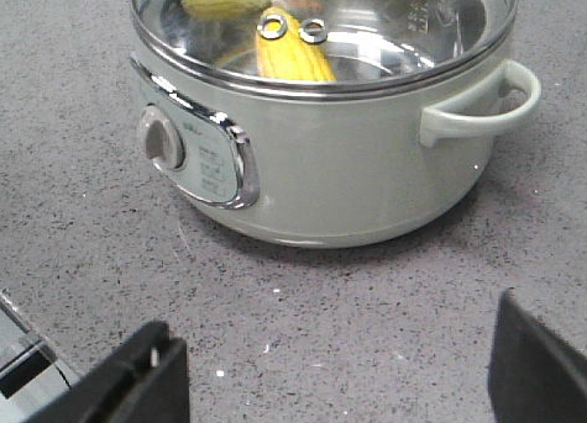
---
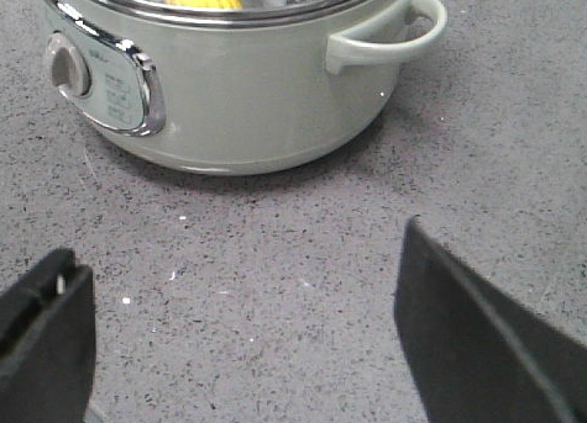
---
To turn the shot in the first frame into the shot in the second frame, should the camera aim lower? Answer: Yes.
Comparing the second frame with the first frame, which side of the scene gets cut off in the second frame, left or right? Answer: Left.
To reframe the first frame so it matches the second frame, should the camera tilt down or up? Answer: Down.
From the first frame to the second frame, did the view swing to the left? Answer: No.
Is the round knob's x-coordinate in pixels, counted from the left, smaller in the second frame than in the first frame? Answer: Yes.
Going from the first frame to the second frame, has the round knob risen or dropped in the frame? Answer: Risen.
